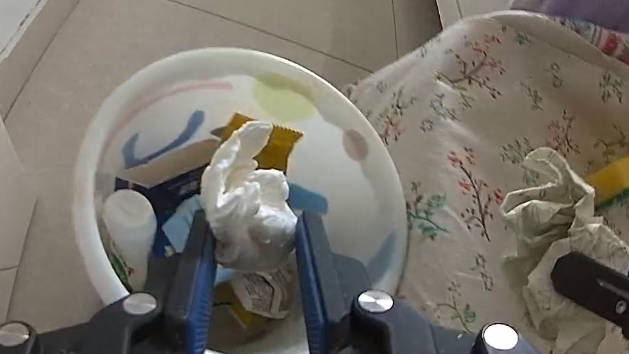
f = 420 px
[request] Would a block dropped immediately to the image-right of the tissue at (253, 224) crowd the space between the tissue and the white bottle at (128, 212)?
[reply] no
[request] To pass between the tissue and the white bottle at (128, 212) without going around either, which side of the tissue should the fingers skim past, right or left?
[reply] left
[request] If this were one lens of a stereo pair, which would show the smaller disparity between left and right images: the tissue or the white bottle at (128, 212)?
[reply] the white bottle
